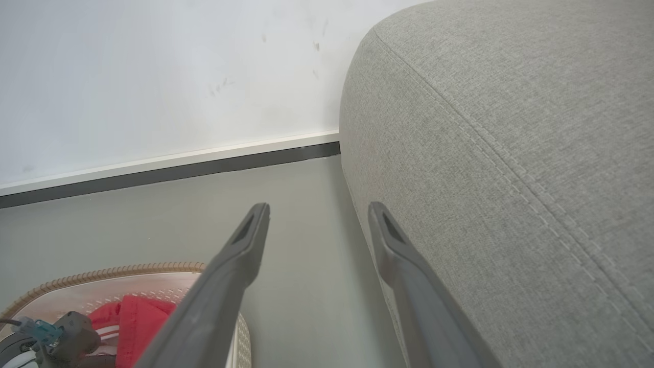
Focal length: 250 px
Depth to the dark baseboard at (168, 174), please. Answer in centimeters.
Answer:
Its depth is about 56.7 cm.
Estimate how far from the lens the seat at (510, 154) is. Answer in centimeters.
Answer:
Depth: 12.7 cm.
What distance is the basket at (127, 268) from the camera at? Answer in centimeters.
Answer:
About 28.2 cm from the camera.
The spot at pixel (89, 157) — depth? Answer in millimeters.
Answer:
Roughly 512 mm from the viewpoint.
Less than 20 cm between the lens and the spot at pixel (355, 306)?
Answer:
no
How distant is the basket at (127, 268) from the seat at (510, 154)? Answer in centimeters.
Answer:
The distance is about 38.0 cm.
